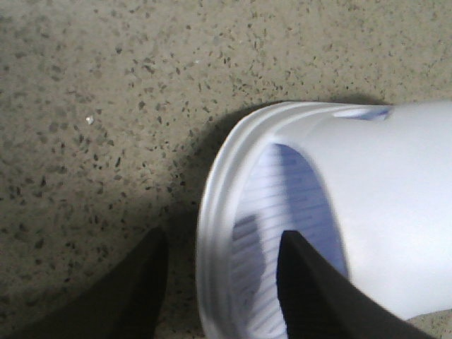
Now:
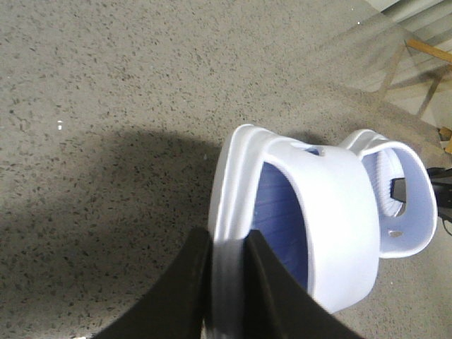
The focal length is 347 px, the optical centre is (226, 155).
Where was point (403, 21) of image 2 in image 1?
out of view
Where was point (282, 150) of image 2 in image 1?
moved
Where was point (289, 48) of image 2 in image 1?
out of view
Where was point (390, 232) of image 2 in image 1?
out of view
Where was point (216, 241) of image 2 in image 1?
moved
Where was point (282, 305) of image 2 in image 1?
on the gripper
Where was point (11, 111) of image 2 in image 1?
[250, 25]
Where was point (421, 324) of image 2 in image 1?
out of view
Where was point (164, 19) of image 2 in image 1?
out of view
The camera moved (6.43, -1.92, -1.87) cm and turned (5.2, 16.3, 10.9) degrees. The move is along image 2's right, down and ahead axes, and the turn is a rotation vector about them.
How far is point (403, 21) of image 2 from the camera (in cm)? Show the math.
In image 1: out of view, so can't triangulate
Depth ~ 86.3 cm
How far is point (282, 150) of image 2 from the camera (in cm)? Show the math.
In image 1: it moved, so can't triangulate
Depth ~ 15.1 cm
